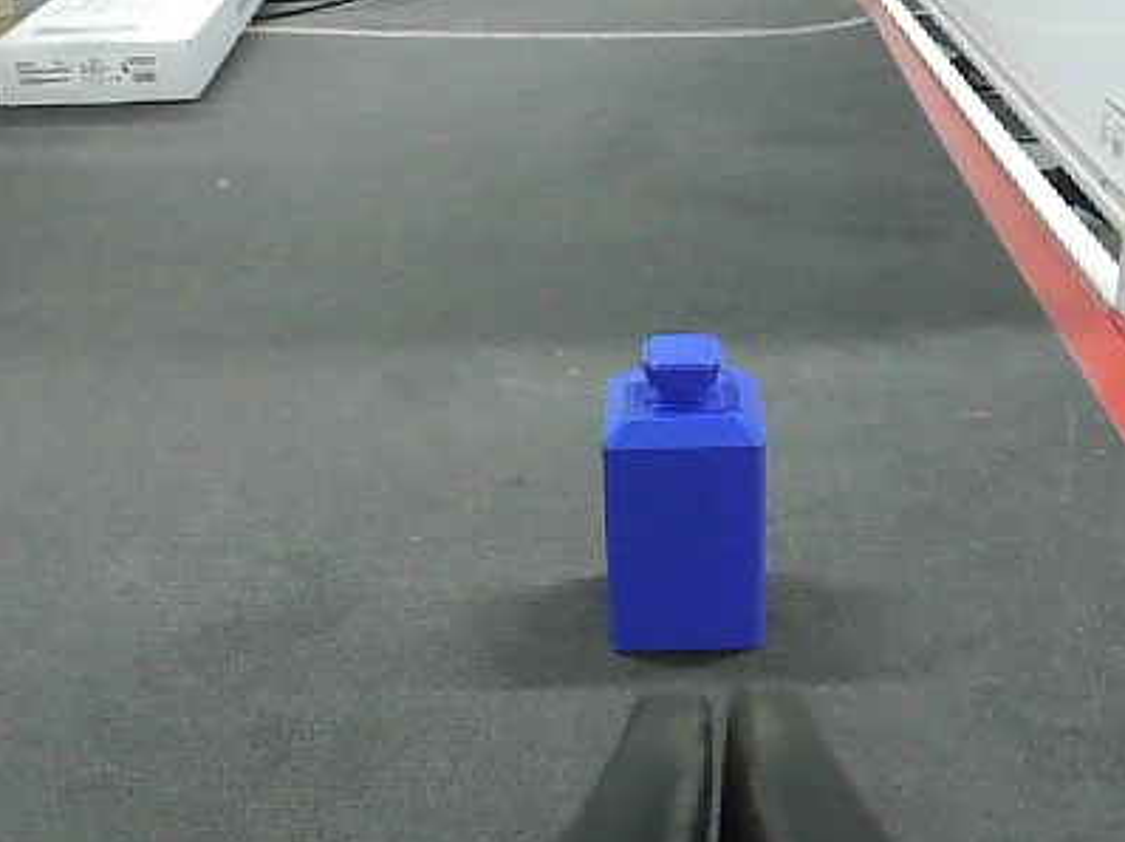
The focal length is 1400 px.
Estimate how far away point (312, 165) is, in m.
0.89
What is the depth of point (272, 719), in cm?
38.6
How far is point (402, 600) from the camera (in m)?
0.44
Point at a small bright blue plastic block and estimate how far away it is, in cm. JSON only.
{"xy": [685, 456], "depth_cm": 38.1}
